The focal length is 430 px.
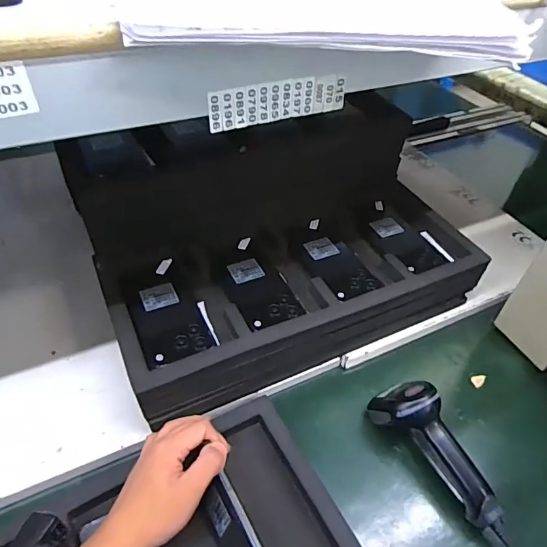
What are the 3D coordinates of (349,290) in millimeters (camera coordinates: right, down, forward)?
(95, 22, 539)

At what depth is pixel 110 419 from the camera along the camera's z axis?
48.9 cm

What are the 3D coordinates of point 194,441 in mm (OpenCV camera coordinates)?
(-75, 162, 405)

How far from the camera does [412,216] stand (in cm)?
66.7

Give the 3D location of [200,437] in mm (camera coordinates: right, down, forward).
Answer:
(-71, 160, 409)

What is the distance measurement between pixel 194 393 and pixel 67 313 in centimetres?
27.8

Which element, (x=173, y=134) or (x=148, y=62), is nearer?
(x=148, y=62)

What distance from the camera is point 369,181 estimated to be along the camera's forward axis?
676 mm

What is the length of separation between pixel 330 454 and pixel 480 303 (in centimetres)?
34.3

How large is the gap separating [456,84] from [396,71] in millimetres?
1084

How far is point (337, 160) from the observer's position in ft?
2.179

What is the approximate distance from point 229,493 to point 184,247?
31.7 centimetres

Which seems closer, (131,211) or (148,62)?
(148,62)

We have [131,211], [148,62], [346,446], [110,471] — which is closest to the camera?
[148,62]

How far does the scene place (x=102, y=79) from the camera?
280 mm

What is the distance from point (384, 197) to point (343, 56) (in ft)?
1.195

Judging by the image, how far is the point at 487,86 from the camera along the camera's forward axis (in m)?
1.307

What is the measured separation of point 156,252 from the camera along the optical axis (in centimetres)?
56.5

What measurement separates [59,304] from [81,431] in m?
0.225

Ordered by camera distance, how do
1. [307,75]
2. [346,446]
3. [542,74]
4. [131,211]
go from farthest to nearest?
[542,74] → [131,211] → [346,446] → [307,75]

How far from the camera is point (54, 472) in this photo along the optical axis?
0.454 meters

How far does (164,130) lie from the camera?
1.958 ft

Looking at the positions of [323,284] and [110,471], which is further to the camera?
[323,284]
